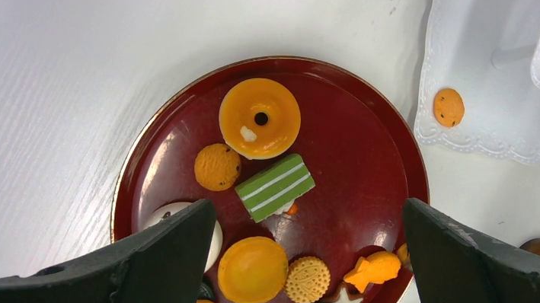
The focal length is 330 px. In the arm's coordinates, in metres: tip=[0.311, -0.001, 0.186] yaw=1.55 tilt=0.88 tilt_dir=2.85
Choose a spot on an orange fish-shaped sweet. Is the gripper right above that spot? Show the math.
Orange fish-shaped sweet: at (375, 269)
Where the gripper would land: (258, 178)
Gap right in the image: about 0.125 m
Gap up in the image: about -0.102 m
Image right, in the arm's axes = (cos(yaw), sin(yaw)) = (cos(1.55), sin(1.55)) = (0.021, 1.000)
Image up, in the arm's axes = (-sin(yaw), cos(yaw)) = (-1.000, 0.021)
Move = gap right * image right + gap up * image up = 0.125 * (0.021, 1.000) + (-0.102) * (-1.000, 0.021) = (0.105, 0.123) m
New position = tip + move = (0.311, -0.001) + (0.105, 0.123) = (0.416, 0.122) m
Distance to move = sqrt(0.105^2 + 0.123^2) = 0.162 m
Lined up (within 0.02 m)? 0.162 >= 0.02, so no
